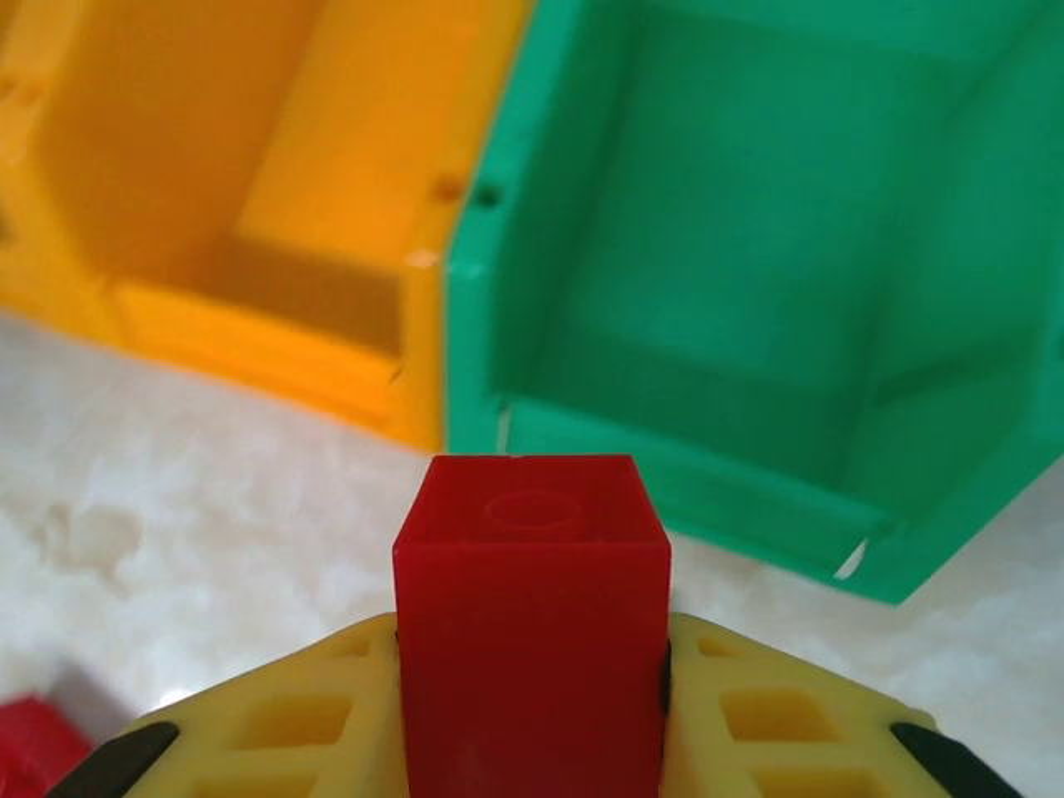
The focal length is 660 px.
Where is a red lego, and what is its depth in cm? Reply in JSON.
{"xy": [534, 564], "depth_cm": 7.1}
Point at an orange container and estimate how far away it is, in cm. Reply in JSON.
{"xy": [235, 175], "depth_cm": 23.2}
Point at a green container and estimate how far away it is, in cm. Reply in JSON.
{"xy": [758, 250], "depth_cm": 20.4}
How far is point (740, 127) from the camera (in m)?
0.211
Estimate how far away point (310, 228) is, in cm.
22.9
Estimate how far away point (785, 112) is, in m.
0.210
